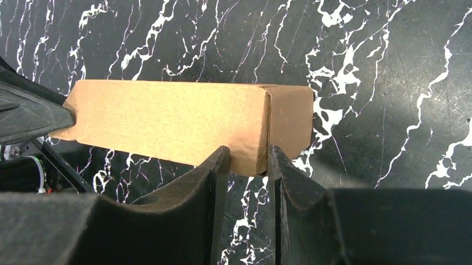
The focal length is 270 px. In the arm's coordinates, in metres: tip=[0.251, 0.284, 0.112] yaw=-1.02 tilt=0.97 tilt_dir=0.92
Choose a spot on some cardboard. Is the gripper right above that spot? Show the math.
Cardboard: pixel (160, 120)
Going straight down, the gripper lands at: (247, 151)
Offset right in the image ≈ -0.064 m
Offset up in the image ≈ 0.018 m
Image right, in the arm's axes = (cos(yaw), sin(yaw)) = (cos(-1.02), sin(-1.02)) = (0.523, -0.852)
Image up, in the arm's axes = (-sin(yaw), cos(yaw)) = (0.852, 0.523)
Move = offset right · image right + offset up · image up = -0.064 · (0.523, -0.852) + 0.018 · (0.852, 0.523) = (-0.018, 0.064) m
New position = tip + move = (0.251, 0.284) + (-0.018, 0.064) = (0.233, 0.348) m
Distance to move = √((-0.018)² + 0.064²) = 0.066 m
Lined up (within 0.02 m)? 0.066 ≥ 0.02, so no
